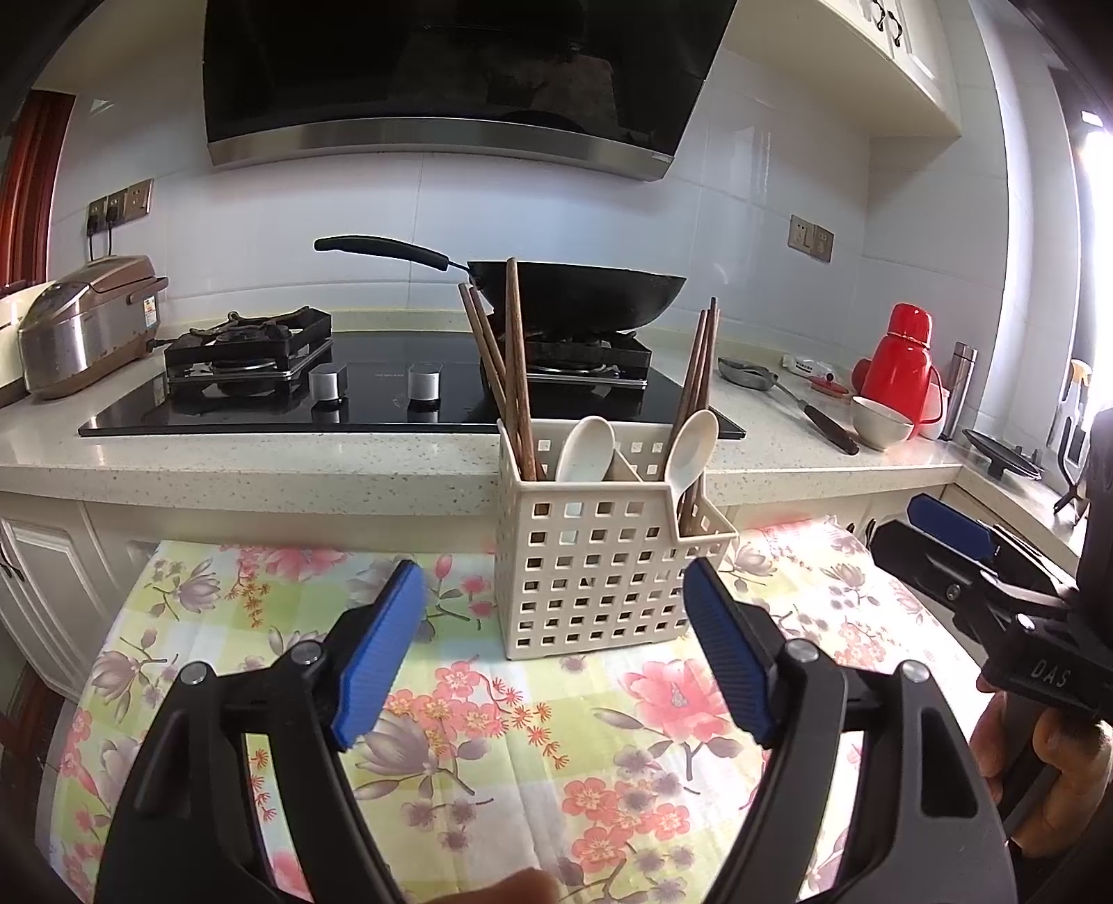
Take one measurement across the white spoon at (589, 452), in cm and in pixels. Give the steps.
True size ≈ 3.4 cm
Edge pixels: (563, 444), (611, 460)
Size in the image = √((611 − 563)² + (460 − 444)²) = 51 px
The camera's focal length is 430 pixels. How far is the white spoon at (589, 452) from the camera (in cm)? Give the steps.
Depth = focal length × true size / size in the image = 430 × 3.4 / 51 = 28.7 cm
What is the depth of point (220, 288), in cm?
65.6
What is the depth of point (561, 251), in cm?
80.9
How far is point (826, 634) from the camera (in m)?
0.312
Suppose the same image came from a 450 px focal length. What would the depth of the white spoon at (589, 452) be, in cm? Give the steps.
Depth = focal length × true size / size in the image = 450 × 3.4 / 51 = 30.0 cm
